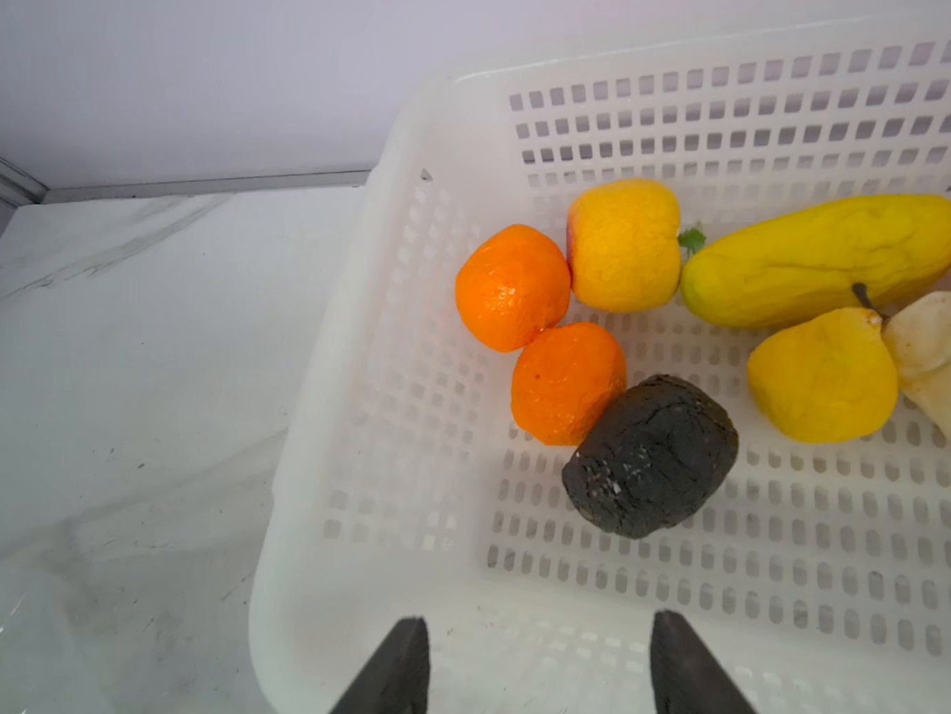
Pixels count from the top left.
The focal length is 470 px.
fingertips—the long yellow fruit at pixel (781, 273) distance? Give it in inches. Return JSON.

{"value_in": 7.2}

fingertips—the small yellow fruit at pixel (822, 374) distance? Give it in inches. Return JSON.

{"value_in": 6.1}

